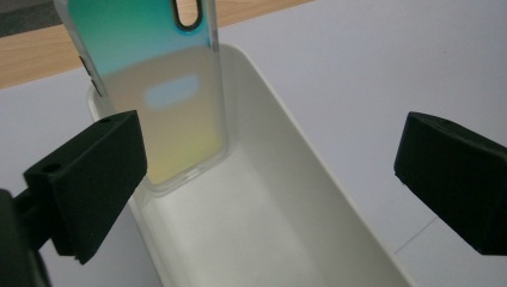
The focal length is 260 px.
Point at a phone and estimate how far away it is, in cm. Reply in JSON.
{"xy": [148, 55], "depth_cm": 14.5}
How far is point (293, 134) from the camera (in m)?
0.151
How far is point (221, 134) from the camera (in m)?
0.233
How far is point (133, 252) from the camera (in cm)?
18.8
